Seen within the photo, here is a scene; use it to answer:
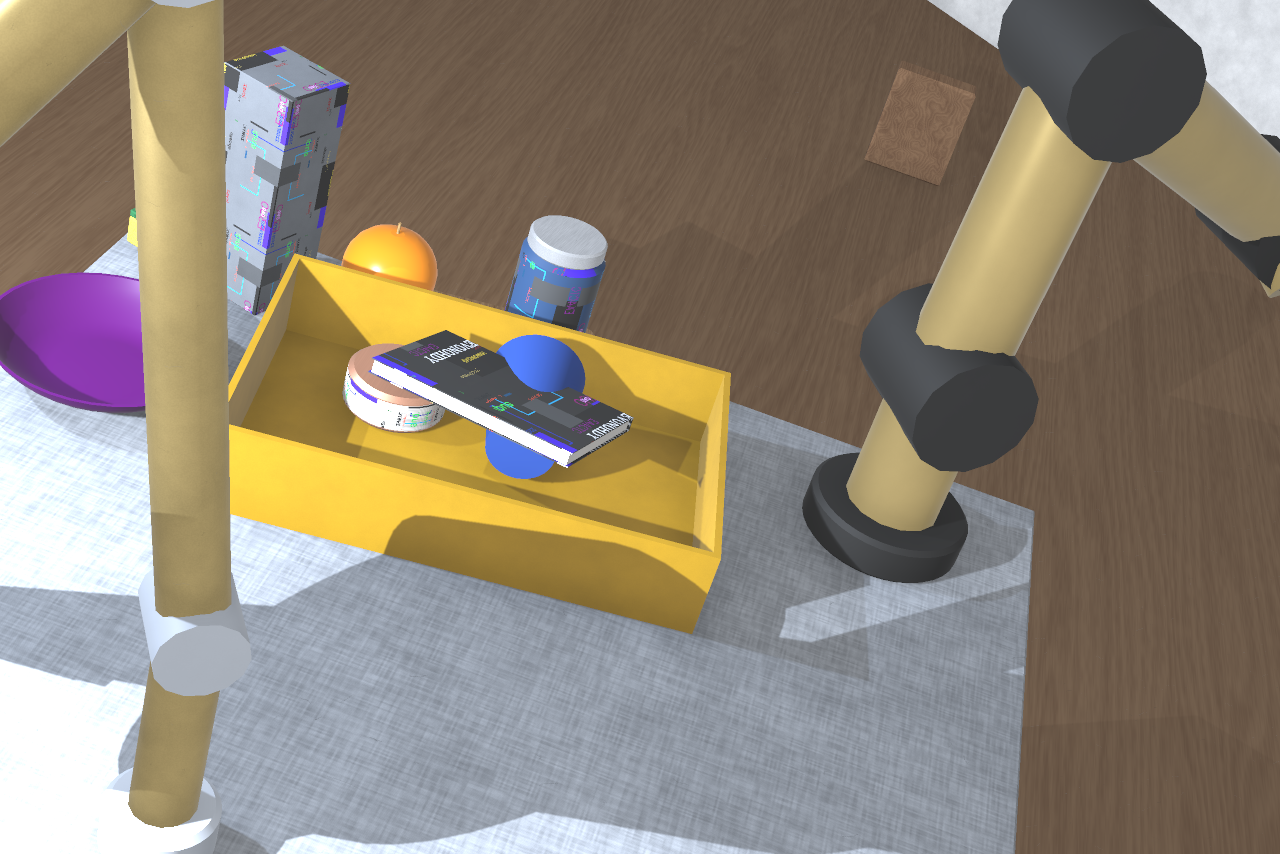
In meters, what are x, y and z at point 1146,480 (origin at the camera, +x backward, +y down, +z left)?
(-3.119, 0.094, -0.892)

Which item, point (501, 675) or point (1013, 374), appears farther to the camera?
point (1013, 374)

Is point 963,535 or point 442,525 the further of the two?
point 963,535

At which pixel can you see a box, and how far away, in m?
(276, 166), 1.442 m

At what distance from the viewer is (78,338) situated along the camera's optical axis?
4.656ft

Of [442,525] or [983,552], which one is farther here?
[983,552]

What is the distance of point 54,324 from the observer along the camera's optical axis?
1.417m

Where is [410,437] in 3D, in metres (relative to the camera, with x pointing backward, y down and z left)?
(-1.434, 0.009, 0.186)

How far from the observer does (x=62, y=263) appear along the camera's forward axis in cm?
275.6

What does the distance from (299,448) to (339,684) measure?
7.05 inches

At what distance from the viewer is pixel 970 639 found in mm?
1422

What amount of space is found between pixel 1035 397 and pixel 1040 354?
2.074 meters

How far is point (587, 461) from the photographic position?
147.4 cm

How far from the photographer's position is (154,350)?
0.822m

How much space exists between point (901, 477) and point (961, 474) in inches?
61.91

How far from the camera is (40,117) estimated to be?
310.2 centimetres

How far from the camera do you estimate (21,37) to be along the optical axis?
67.3cm

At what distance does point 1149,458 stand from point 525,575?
2124 mm

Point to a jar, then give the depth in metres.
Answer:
[558, 272], 1.501 metres
